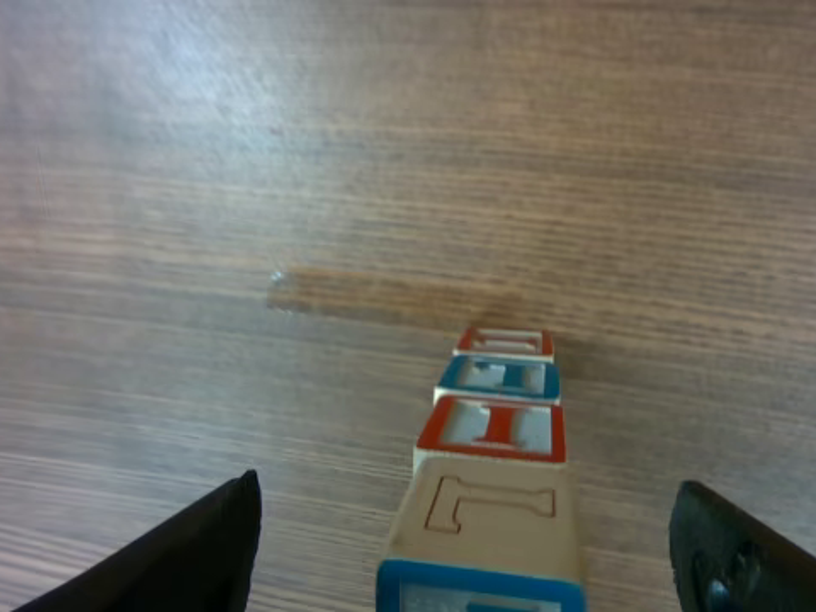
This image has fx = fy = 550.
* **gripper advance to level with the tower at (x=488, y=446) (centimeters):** 1.6
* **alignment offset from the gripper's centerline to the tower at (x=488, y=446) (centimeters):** 0.5 right, 0.0 up
